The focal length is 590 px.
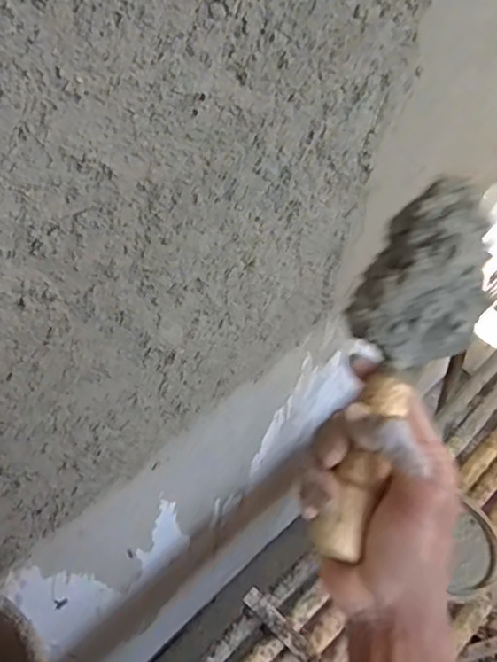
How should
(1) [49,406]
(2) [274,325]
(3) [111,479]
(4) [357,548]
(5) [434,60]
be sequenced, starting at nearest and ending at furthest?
1. (4) [357,548]
2. (1) [49,406]
3. (5) [434,60]
4. (3) [111,479]
5. (2) [274,325]

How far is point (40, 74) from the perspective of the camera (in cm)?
50.5

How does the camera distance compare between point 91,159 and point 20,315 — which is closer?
point 91,159

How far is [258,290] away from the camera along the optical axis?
1.162 metres

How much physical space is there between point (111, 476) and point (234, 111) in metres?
0.766

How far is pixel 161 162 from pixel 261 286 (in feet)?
1.605

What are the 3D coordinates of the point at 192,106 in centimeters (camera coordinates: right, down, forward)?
(-6.7, -26.0, 68.3)

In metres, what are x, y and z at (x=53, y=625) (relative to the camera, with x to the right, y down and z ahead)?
(-0.550, 0.826, 1.617)

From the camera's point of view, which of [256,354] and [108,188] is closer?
[108,188]

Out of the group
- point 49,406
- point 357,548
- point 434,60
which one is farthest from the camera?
point 434,60

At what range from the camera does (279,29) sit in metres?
0.722

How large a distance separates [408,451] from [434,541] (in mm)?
51

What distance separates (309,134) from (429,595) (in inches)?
28.56

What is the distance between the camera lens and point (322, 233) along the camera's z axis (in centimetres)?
120.7

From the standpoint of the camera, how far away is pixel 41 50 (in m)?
0.493

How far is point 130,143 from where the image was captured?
0.643 m

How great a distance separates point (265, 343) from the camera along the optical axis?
1.375m

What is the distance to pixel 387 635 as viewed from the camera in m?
0.362

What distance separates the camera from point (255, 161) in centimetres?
86.3

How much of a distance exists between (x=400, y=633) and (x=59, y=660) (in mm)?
1836

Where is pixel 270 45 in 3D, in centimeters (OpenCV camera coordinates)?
(2.4, -34.5, 72.4)

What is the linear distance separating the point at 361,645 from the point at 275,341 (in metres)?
1.055

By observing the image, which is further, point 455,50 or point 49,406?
point 455,50
